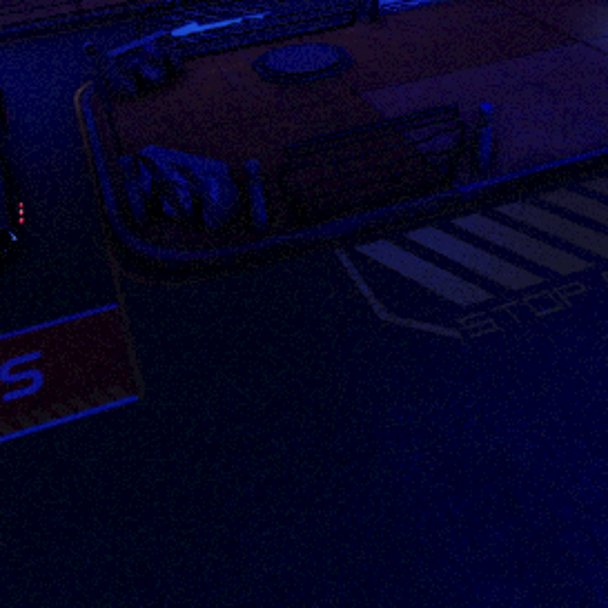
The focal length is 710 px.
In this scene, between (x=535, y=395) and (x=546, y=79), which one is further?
(x=546, y=79)

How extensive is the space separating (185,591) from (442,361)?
12.0ft

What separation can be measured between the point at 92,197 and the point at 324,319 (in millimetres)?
5058

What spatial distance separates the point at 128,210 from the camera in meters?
10.9

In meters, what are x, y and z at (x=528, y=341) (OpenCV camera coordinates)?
(2.61, 0.42, 8.28)

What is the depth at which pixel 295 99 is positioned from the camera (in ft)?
44.2

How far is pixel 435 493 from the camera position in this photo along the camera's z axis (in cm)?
688

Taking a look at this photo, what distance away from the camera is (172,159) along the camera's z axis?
10180 millimetres

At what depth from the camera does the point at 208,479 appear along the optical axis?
285 inches

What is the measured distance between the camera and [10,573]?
21.8 ft

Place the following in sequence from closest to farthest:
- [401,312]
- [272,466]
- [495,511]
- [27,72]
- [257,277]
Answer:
[495,511], [272,466], [401,312], [257,277], [27,72]

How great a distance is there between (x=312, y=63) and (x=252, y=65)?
1328 millimetres

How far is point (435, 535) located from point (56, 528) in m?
3.57

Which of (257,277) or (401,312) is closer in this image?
(401,312)

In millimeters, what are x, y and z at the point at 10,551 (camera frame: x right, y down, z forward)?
(-2744, 2287, 6834)

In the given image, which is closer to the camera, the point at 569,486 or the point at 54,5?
the point at 569,486

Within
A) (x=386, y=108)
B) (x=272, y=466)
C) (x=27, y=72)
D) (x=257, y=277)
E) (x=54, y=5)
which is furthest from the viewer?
(x=54, y=5)

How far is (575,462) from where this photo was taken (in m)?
7.00

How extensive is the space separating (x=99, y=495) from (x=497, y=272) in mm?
5513

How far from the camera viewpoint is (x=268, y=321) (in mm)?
8946

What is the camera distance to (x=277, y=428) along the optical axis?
7.65 meters

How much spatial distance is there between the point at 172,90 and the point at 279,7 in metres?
5.70

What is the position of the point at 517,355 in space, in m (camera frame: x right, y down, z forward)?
(2.44, 0.56, 8.14)
